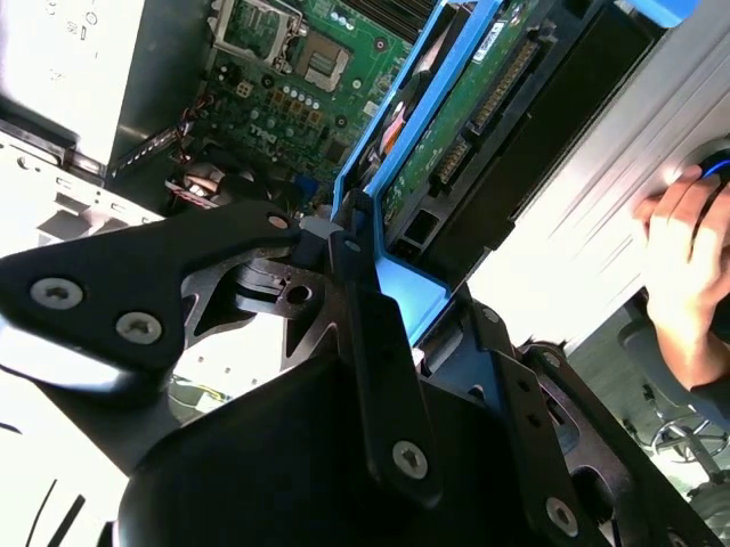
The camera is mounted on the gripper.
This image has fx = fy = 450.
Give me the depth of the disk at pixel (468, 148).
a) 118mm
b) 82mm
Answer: a
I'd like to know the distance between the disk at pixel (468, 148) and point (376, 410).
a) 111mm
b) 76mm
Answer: b
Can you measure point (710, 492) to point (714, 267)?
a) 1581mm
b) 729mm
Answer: a
